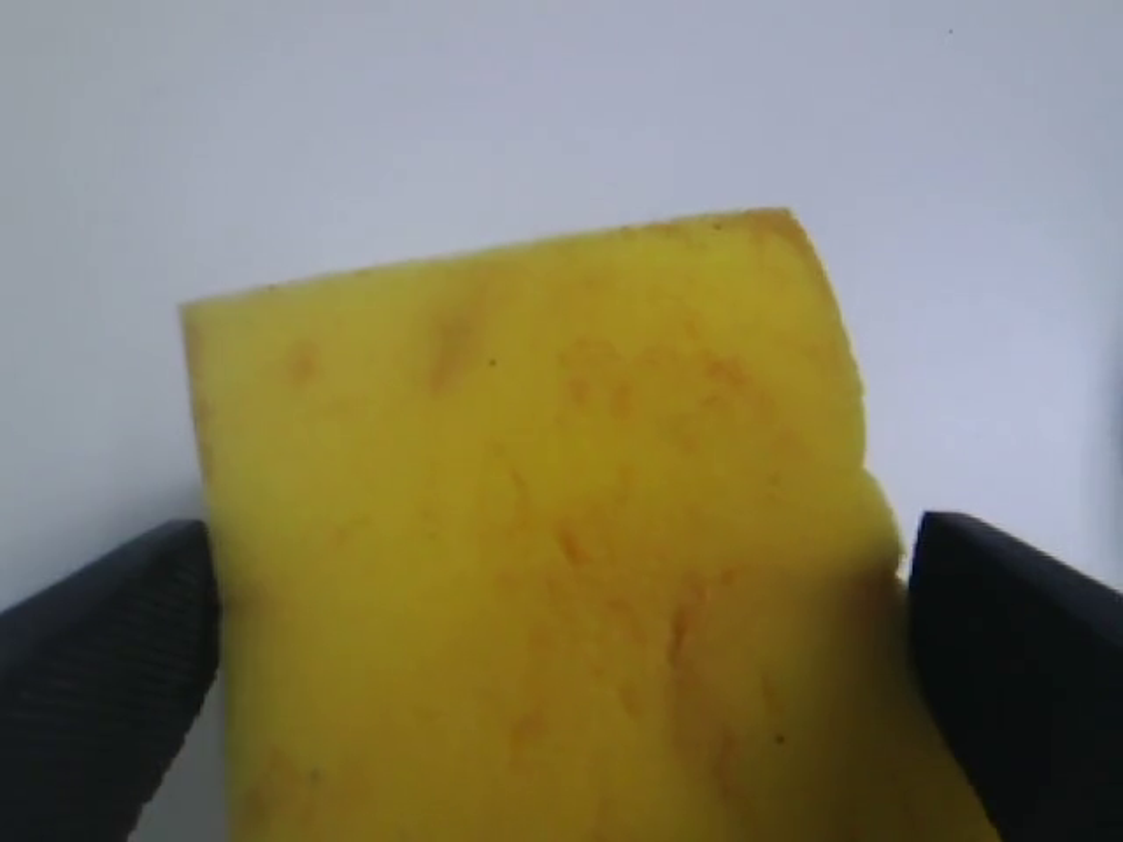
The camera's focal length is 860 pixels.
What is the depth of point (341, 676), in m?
0.111
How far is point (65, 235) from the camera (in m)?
0.208
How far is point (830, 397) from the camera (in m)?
0.132
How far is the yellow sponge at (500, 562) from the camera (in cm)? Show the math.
True size ~ 9.4 cm
Opposite edges: (220, 589), (896, 524)
Size in pixels = sqrt((896 - 220)**2 + (589 - 524)**2) = 679 px
Distance = focal length * true size / size in pixels = 860 * 9.4 / 679 = 11.9 cm
